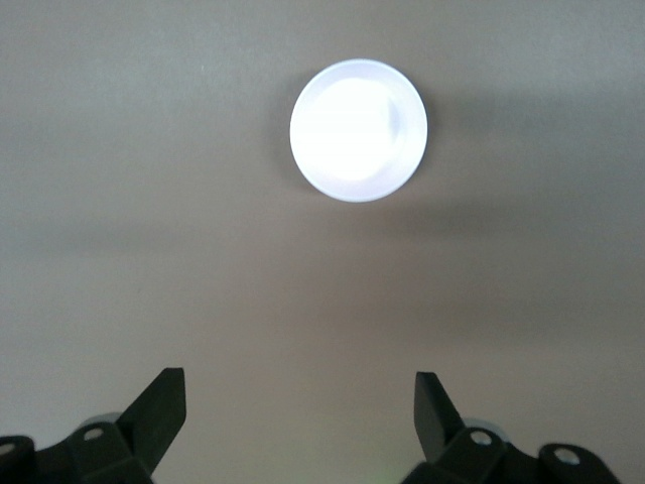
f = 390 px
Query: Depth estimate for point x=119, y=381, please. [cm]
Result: 49.8 centimetres or so.
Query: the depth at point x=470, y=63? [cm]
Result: Approximately 35.6 centimetres.
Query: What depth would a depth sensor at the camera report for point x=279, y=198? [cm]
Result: Its depth is about 40.7 centimetres.
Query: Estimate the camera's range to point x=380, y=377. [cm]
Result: Estimated at 48.4 centimetres.
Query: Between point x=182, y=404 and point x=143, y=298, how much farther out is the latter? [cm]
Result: Point x=143, y=298 is 30.1 centimetres farther back.
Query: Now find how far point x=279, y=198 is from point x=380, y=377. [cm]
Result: About 25.5 centimetres apart.
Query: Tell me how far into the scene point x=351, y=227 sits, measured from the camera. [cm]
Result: Estimated at 41.6 centimetres.
